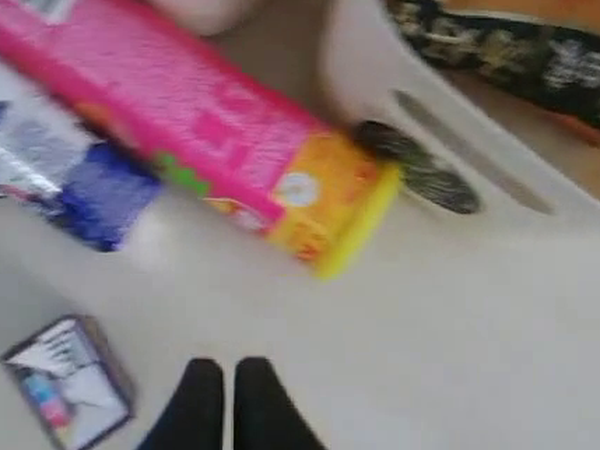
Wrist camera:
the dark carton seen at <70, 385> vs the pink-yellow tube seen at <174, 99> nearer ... dark carton
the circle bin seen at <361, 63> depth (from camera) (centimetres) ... 28.4
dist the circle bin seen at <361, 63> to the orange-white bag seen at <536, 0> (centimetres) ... 8.6
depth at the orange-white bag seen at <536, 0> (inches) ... 11.9
